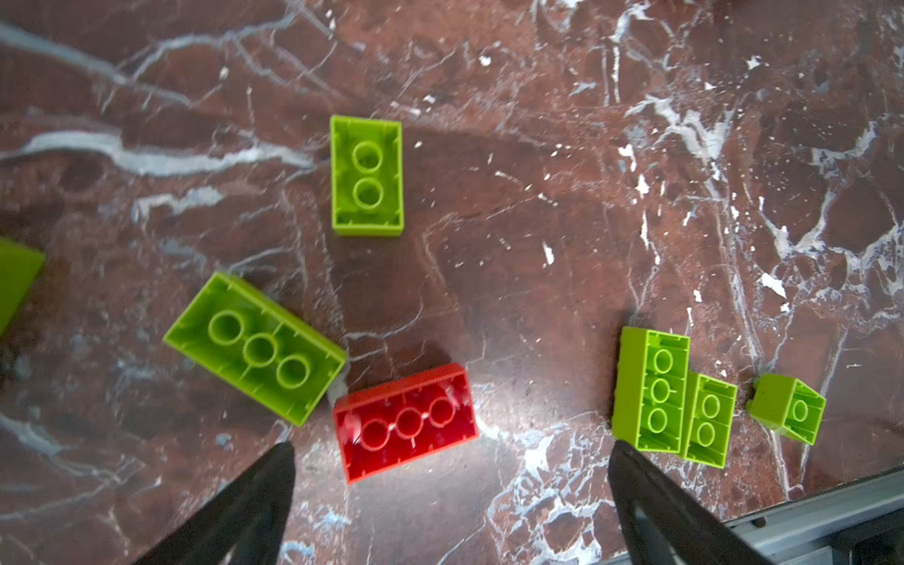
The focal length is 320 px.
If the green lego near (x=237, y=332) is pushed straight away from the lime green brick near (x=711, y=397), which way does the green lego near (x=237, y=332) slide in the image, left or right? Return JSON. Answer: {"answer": "left"}
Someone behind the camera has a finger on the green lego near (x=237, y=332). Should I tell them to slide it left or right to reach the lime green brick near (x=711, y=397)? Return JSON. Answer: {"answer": "right"}
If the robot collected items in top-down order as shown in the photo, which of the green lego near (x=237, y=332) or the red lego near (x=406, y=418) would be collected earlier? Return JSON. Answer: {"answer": "the green lego"}
